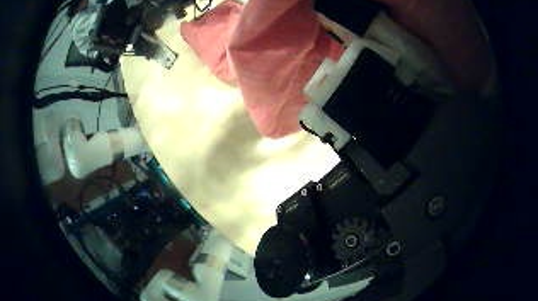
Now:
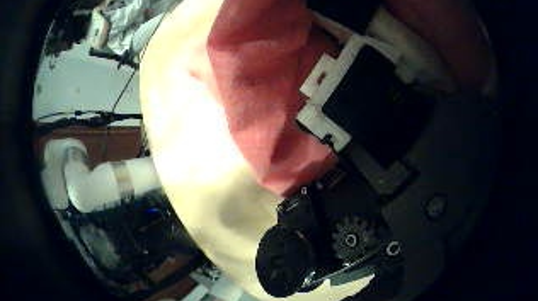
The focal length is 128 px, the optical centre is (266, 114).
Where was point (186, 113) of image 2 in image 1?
[165, 74]
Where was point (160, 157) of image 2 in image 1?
[145, 117]
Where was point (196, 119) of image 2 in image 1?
[172, 76]
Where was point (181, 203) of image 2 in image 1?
[163, 149]
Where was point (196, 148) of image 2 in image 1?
[173, 95]
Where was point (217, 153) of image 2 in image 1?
[186, 92]
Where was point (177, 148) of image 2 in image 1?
[159, 102]
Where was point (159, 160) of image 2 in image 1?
[144, 121]
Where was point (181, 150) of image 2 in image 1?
[162, 102]
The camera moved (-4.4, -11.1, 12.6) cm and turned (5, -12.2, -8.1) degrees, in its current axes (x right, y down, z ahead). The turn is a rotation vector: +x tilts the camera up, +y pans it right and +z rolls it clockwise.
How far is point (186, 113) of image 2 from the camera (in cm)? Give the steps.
Same point in image 1: (165, 74)
Lens distortion: too large to triangulate
Estimated depth ~ 21.3 cm
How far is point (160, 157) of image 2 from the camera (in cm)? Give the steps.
Same point in image 1: (145, 117)
Lens distortion: too large to triangulate
Estimated depth ~ 23.9 cm
